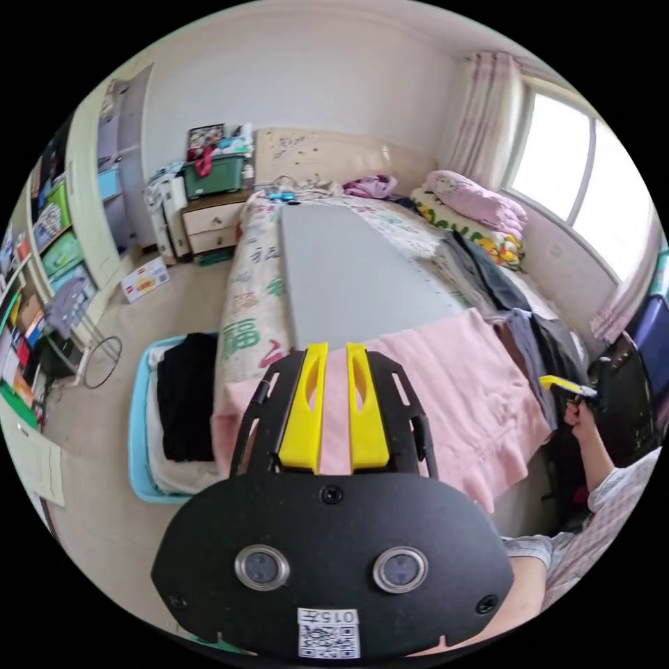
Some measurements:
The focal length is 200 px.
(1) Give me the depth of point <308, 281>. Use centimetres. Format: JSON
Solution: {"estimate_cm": 55.9}
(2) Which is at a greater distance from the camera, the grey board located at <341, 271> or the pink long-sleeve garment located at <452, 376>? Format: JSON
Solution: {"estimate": "grey board"}
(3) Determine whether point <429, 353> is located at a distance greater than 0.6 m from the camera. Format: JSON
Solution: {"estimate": false}
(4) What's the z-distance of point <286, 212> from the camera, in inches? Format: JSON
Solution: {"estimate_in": 40.3}
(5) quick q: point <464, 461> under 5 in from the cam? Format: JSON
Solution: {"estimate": false}
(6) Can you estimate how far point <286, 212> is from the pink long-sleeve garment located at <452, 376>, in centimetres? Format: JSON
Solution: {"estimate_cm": 121.7}
